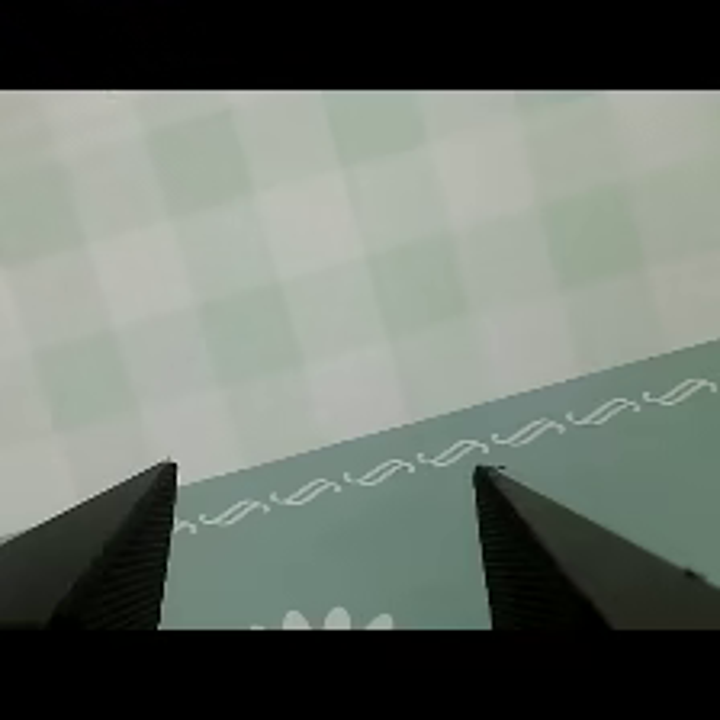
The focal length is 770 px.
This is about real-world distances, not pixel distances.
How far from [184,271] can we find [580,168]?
0.578 ft

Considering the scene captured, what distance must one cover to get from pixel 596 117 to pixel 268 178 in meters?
0.141

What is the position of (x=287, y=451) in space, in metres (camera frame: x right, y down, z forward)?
(-0.022, 0.036, 0.350)

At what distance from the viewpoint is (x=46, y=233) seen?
1.112 feet

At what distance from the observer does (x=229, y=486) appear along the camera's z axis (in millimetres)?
353

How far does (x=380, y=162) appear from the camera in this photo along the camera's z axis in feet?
1.087

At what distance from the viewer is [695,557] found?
350 mm

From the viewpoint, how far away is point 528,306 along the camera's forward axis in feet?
1.109

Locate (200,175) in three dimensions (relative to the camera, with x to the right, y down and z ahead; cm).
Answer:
(-5.8, -8.5, 33.4)

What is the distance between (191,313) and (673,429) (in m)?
0.220

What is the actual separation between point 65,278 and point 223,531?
13.4 centimetres

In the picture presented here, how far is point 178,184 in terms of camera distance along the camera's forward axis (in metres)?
0.335

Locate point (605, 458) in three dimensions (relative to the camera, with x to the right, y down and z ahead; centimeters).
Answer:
(12.1, 3.8, 34.5)

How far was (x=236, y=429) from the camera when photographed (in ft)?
1.144

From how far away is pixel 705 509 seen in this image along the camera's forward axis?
34.7cm

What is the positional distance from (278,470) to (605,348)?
0.155 m

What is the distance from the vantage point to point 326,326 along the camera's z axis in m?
0.342

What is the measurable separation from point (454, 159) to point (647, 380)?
12.9cm
